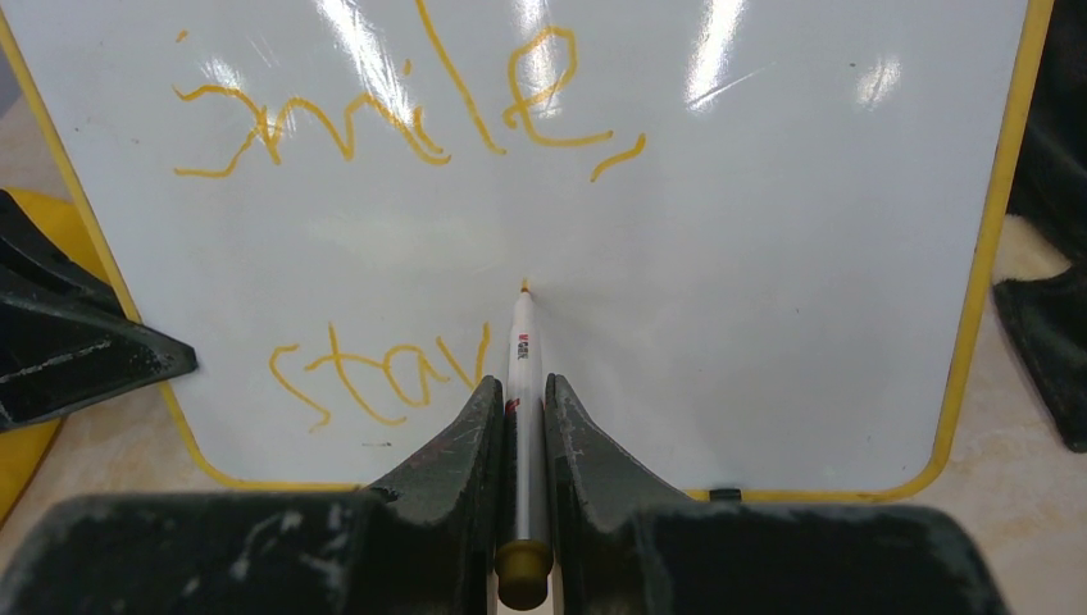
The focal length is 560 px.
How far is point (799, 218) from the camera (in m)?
0.19
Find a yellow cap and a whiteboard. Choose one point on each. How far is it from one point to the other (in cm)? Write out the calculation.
Yellow cap: at (522, 557), depth ≈ 8.7 cm
Whiteboard: at (708, 160), depth ≈ 19.0 cm
Difference across the image ≈ 10.8 cm
Depth difference = 19.0 - 8.7 = 10.3 cm
Distance = √(difference across the image² + depth difference²) = √(10.8² + 10.3²) = 14.9 cm
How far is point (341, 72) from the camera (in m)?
0.20
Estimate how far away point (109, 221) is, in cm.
23.4
